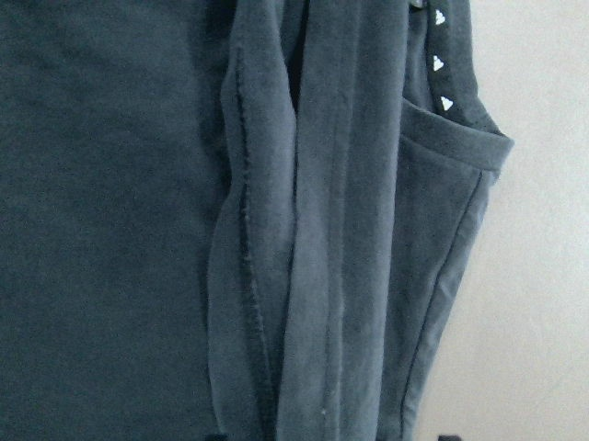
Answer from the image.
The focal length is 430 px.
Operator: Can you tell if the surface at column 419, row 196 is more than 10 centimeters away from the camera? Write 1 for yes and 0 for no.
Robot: 1
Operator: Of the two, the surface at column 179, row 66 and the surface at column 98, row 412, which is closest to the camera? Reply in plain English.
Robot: The surface at column 98, row 412.
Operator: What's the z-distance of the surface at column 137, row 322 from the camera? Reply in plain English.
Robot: Its depth is about 13.9 centimeters.
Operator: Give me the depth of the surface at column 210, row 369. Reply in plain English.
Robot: Roughly 14.5 centimeters.
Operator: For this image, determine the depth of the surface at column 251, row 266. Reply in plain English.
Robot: I'd say 13.7 centimeters.
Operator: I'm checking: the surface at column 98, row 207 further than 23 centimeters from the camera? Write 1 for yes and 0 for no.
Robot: 0
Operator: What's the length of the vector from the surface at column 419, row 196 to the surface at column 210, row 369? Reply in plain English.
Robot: It comes to 11.1 centimeters.
